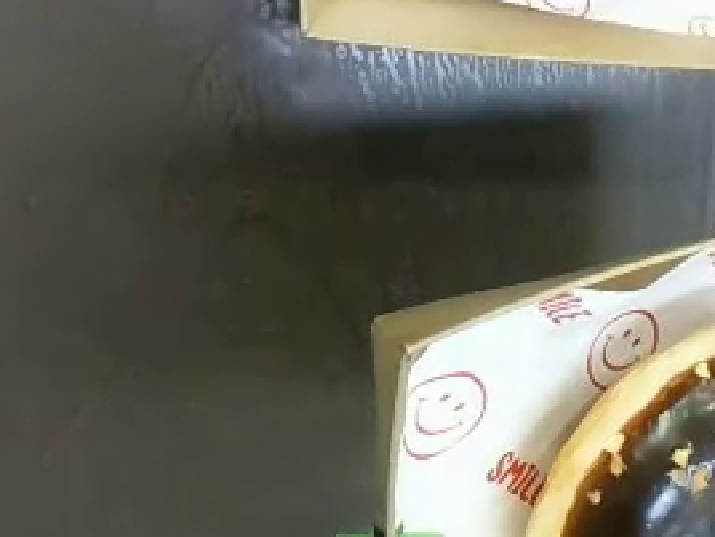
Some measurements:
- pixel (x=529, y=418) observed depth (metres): 0.165
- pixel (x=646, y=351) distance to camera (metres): 0.172
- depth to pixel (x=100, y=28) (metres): 0.241
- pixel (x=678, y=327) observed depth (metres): 0.174
